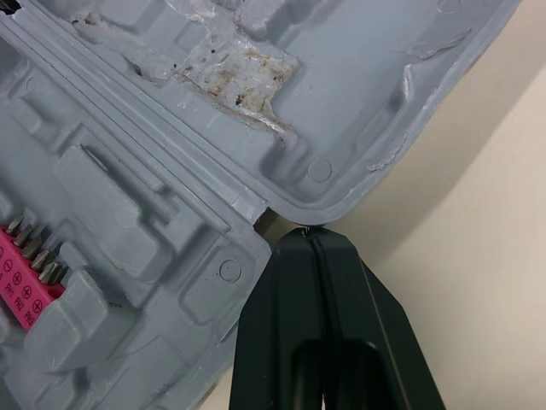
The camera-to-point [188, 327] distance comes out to 11.3 centimeters.
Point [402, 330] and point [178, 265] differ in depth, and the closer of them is point [402, 330].
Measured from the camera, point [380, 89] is 11.4 centimeters away.
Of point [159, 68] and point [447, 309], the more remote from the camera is point [159, 68].
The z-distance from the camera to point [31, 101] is 15.8 centimeters.
